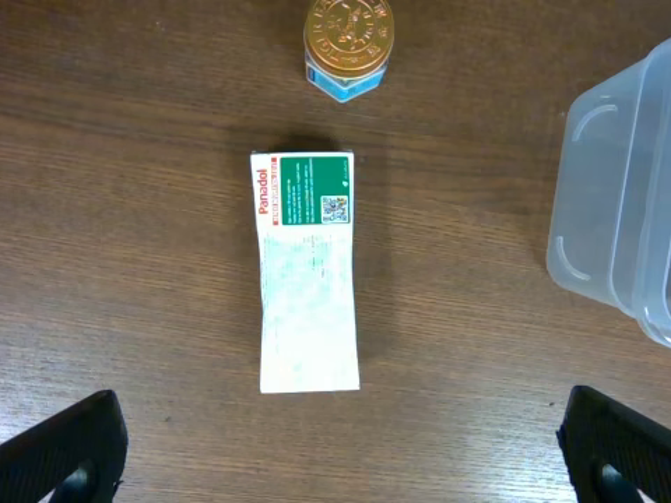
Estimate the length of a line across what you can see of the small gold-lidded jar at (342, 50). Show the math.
Physical size ≈ 3.7 cm
Edge pixels: (306, 50), (390, 50)
Size in the image = 390 - 306 = 84 px
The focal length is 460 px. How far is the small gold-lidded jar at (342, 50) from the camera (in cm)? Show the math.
Depth = focal length * physical size / size in the image = 460 * 3.7 / 84 = 20.3 cm
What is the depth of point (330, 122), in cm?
25.0
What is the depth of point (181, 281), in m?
0.251
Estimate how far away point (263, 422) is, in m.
0.260
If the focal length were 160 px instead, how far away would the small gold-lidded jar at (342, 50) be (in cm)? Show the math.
Depth = focal length * physical size / size in the image = 160 * 3.7 / 84 = 7.0 cm
